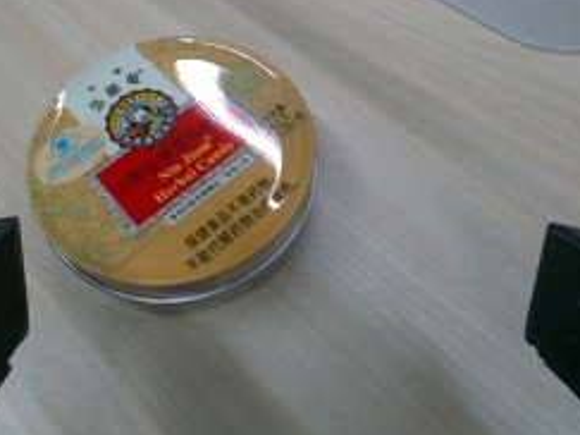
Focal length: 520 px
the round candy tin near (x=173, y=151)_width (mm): 68
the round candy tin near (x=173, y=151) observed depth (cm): 12
